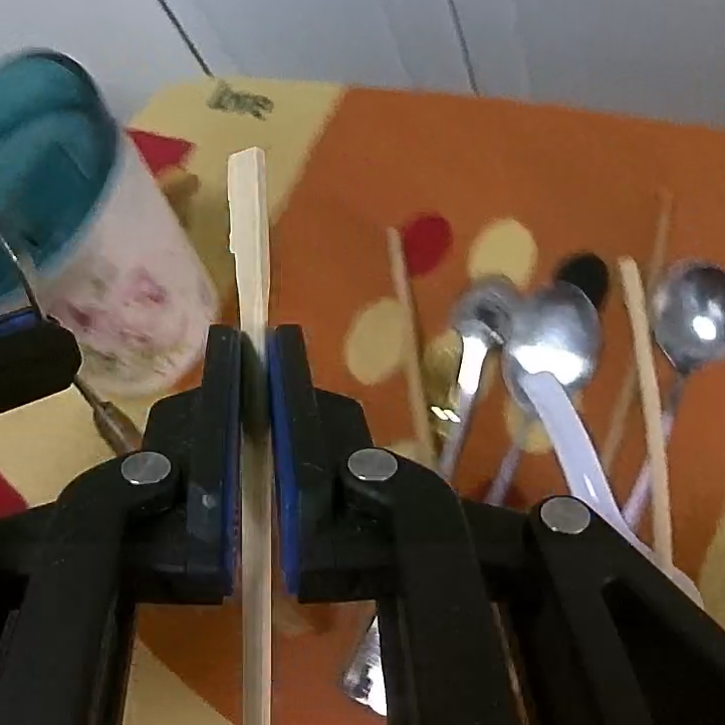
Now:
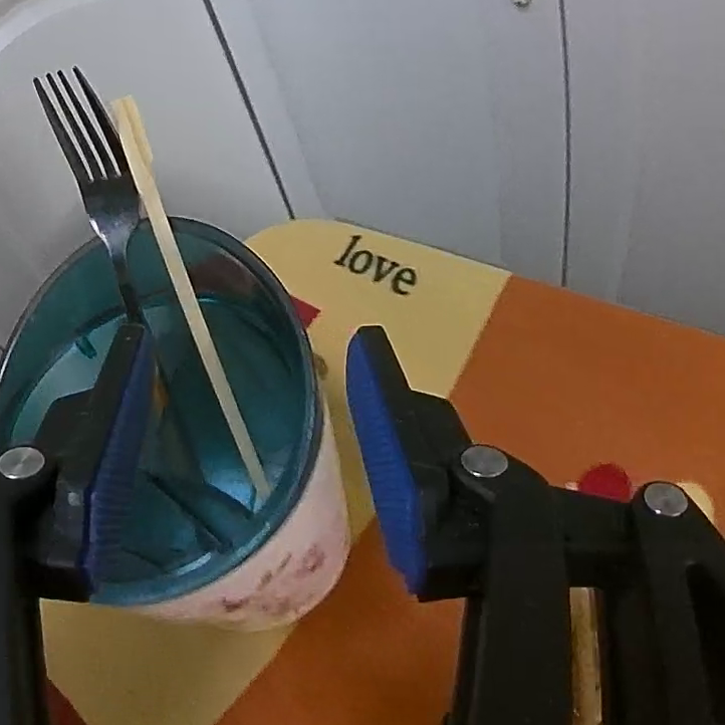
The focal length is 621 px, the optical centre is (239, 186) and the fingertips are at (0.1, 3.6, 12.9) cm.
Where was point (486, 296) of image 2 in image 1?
[329, 106]
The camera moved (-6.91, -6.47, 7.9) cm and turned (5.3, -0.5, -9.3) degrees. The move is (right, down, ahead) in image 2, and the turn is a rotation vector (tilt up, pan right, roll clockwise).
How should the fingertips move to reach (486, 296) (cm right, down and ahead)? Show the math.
Match in image 1: (329, 106)
Lens distortion: too large to triangulate
Depth by eye: about 31.2 cm
Right of the camera: about 13.3 cm
Down from the camera: about 5.9 cm
From the fingertips = (right, down, depth) - fingertips = (13.3, 5.9, 31.2) - (0.1, 3.6, 12.9) = (13.2, 2.3, 18.3) cm
Between the fingers? no
